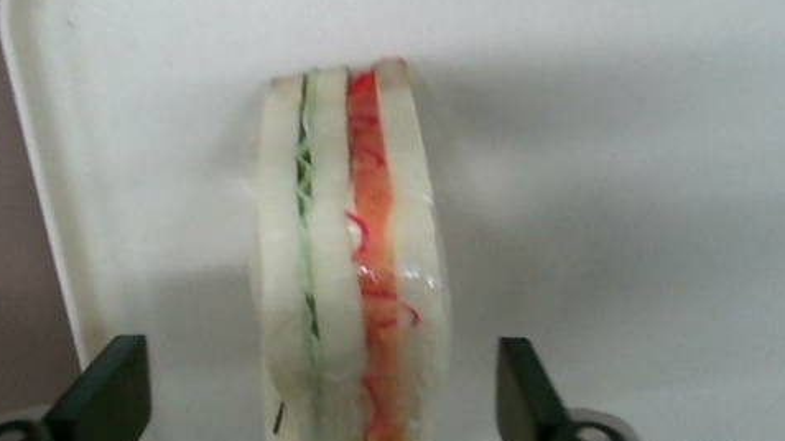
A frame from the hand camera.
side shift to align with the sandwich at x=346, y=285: 0.5 centimeters to the right
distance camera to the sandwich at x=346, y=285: 15.0 centimeters
